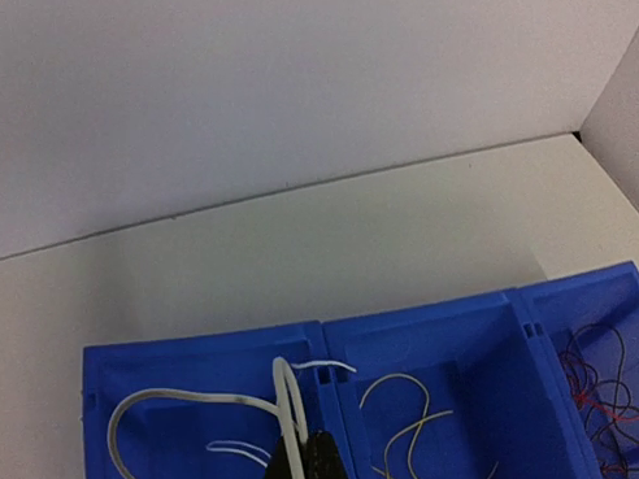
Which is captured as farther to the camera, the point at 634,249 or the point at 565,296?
the point at 634,249

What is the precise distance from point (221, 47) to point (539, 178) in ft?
1.539

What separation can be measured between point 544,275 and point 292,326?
1.120ft

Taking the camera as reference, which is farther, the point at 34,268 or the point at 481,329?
the point at 34,268

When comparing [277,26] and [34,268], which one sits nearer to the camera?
[277,26]

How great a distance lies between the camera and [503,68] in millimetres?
460

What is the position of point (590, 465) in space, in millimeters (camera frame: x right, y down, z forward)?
(185, 155, 236)

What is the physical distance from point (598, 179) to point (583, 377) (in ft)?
1.143

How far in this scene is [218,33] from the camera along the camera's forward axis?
30.8 cm

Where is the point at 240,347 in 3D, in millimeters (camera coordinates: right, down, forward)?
(-48, 66, 263)

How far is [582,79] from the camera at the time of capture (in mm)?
541

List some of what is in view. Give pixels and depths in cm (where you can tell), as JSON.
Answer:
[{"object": "bin", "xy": [447, 318], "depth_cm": 29.8}, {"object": "white cable", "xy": [287, 396]}]

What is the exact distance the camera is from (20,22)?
0.756 ft

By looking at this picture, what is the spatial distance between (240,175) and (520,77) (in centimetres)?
35.9

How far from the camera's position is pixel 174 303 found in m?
0.397

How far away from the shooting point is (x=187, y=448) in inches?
12.49

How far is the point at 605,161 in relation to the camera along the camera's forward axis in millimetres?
635

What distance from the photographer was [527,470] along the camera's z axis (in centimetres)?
28.2
